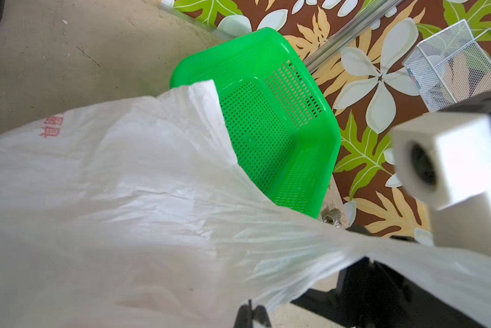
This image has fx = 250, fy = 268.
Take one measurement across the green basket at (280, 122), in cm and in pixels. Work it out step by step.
Real size ≈ 27.0 cm
Edge pixels: (214, 47), (329, 181)
Size in pixels = √((329 - 214)² + (181 - 47)²) = 177 px
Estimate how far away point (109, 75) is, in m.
0.332
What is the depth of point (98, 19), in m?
0.350
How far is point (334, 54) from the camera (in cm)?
76.1
